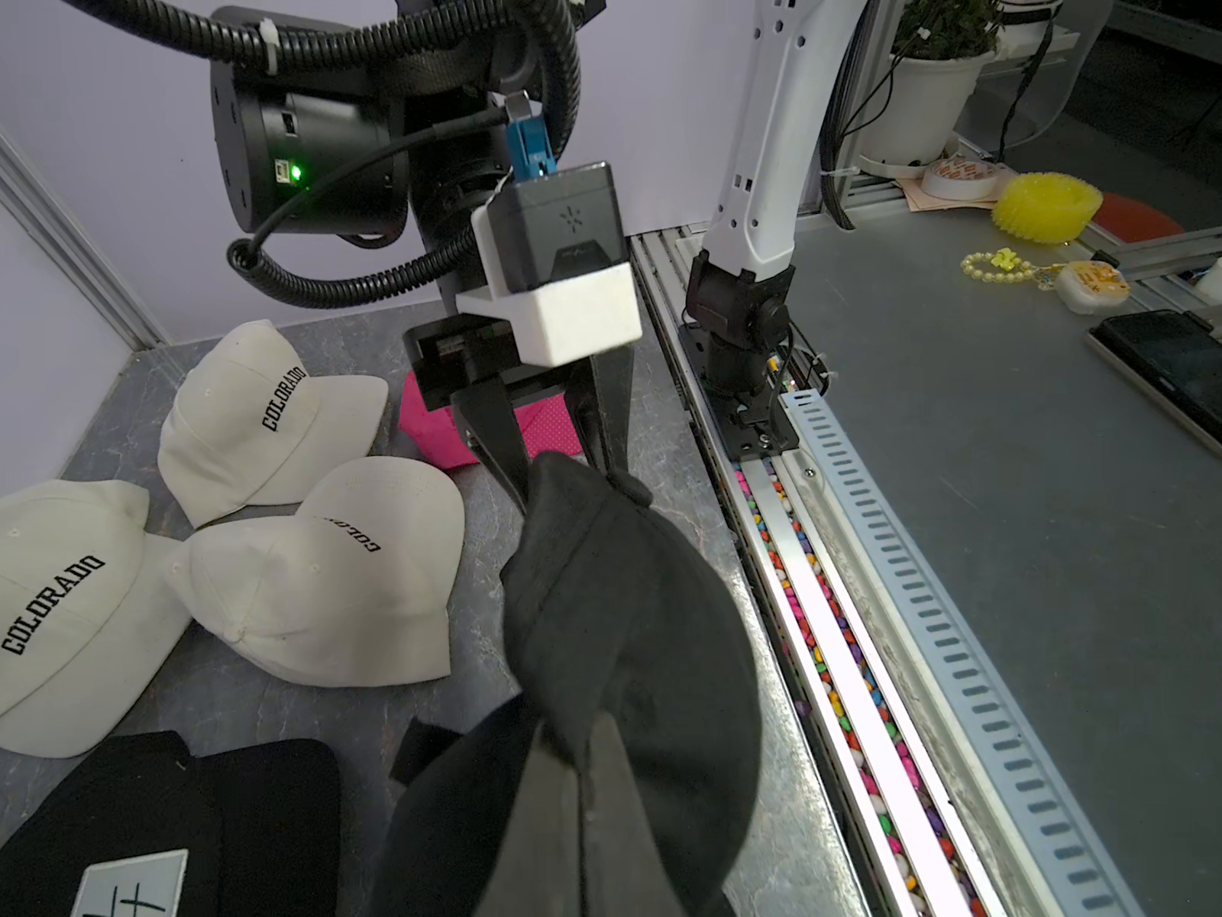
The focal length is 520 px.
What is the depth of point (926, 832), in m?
0.32
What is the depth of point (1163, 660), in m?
0.36
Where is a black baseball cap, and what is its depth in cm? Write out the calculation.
Location: (162, 832)
Edges: (24, 824), (338, 824)
Span in the image = 338 − 24 = 314 px
Actual span ≈ 18.7 cm
Distance from the camera = focal length × actual span / span in the image = 520 × 18.7 / 314 = 31.0 cm
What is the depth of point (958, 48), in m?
0.70
